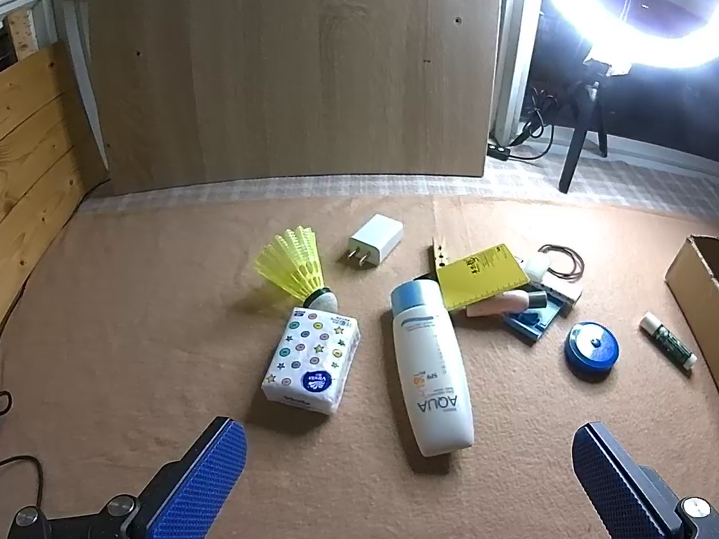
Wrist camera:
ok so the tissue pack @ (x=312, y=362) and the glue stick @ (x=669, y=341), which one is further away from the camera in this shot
glue stick
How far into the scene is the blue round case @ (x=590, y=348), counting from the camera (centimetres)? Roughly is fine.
31
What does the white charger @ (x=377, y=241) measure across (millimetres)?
40
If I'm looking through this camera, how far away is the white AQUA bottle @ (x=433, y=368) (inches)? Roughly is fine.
11
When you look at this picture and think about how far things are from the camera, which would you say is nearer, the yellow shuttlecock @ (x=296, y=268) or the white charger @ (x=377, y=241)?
yellow shuttlecock
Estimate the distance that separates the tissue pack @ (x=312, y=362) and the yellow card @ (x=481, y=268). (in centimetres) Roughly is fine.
17
